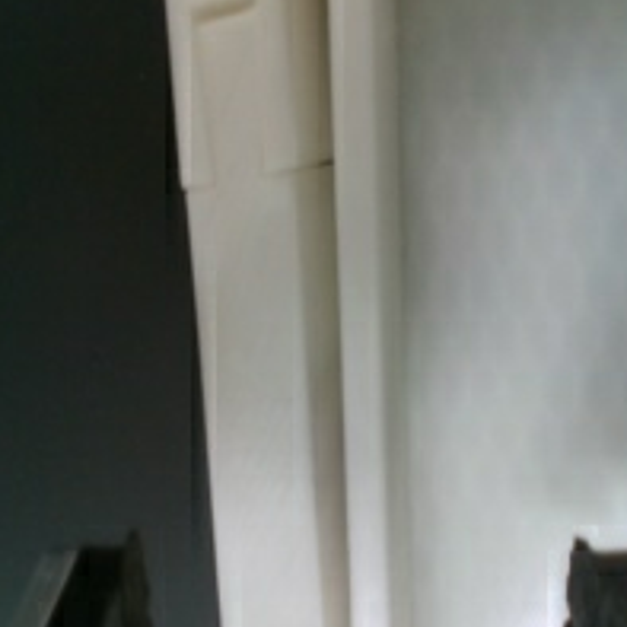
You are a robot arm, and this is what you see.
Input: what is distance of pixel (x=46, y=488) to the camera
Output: Approximately 5.7 in.
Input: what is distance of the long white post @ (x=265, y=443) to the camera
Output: Approximately 3.5 in.
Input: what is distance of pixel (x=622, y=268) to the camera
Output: Approximately 3.6 in.
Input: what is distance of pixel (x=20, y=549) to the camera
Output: Approximately 5.9 in.
